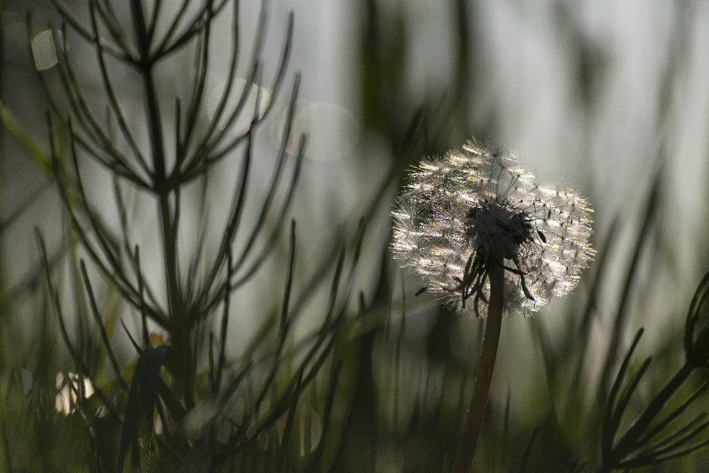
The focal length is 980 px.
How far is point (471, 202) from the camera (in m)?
0.211
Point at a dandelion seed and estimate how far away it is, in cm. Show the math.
Pixel: (490, 229)
Edge pixels: (396, 204), (590, 259)
Size in pixels = √((590 − 396)² + (259 − 204)²) = 202 px
Physical size ≈ 4.4 cm
Depth = focal length × physical size / size in pixels = 980 × 4.4 / 202 = 21.3 cm
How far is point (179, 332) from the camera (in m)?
0.212
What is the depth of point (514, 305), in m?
0.213
